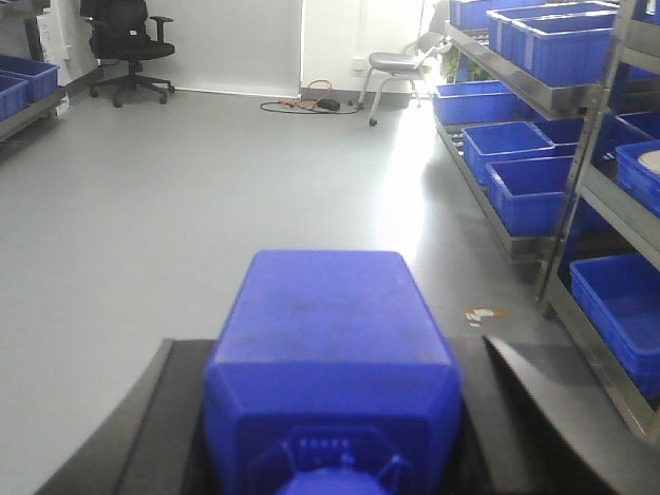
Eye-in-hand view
- Which is further into the scene, the point at x=53, y=77 or the point at x=109, y=250?
- The point at x=53, y=77.
- Depth of the point at x=110, y=325 from the viewer in cm?
- Approximately 164 cm.
- How much distance separates the camera from the point at x=428, y=151 in cm?
- Approximately 302 cm.
- is the point at x=75, y=383 more distant from the lens than the point at x=201, y=98
(yes/no)
- No.
- Q: distance between the point at x=109, y=250 and the point at x=75, y=383 in cm?
- Approximately 71 cm.
- the depth at the point at x=180, y=299 in cm?
- Approximately 176 cm.
- Roughly how far is the point at x=110, y=325 from the point at x=180, y=299 in the actual scene in cm?
- Approximately 23 cm.
